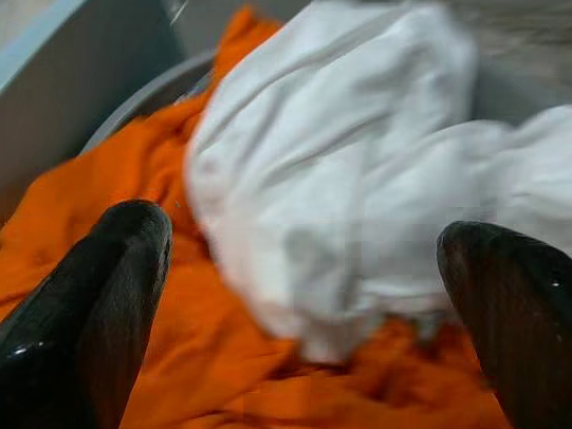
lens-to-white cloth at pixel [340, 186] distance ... 0.213m
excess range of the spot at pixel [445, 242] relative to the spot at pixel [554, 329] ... 0.039m
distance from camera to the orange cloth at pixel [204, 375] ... 0.176m
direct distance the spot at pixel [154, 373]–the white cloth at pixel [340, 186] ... 0.120m
